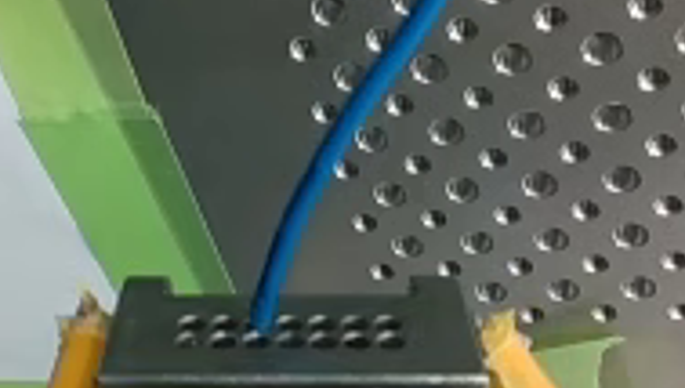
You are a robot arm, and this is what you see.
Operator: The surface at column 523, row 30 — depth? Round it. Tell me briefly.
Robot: The surface at column 523, row 30 sits about 26 centimeters away.
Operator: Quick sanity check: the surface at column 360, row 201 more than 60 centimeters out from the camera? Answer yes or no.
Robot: No
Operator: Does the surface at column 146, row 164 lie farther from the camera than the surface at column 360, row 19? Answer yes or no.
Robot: Yes
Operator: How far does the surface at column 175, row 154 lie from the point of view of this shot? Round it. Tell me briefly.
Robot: About 31 centimeters from the camera.
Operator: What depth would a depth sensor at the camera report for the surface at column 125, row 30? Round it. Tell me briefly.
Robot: 28 centimeters or so.
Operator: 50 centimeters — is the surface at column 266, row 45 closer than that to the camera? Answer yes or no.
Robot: Yes
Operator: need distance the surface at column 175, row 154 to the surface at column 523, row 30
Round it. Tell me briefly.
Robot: They're about 11 centimeters apart.
